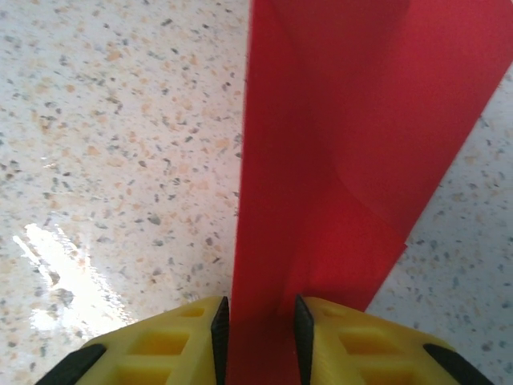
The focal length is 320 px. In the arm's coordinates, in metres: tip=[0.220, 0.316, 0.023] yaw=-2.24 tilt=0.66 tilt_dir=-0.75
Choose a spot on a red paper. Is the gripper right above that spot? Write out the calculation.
Red paper: at (367, 92)
Spot straight below the gripper: (259, 305)
Error right in the picture ~ 0.041 m
Error up in the picture ~ 0.077 m
Picture right, in the arm's axes = (cos(yaw), sin(yaw)) = (cos(-2.24), sin(-2.24)) = (-0.620, -0.784)
Picture up, in the arm's axes = (-sin(yaw), cos(yaw)) = (0.784, -0.620)
Move = error right * picture right + error up * picture up = 0.041 * (-0.620, -0.784) + 0.077 * (0.784, -0.620) = (0.035, -0.080) m
Goal = tip + move = (0.220, 0.316) + (0.035, -0.080) = (0.255, 0.236) m
Length of the move = sqrt(0.035**2 + (-0.080)**2) = 0.087 m
Lined up (within 0.02 m)? 0.087 >= 0.02, so no
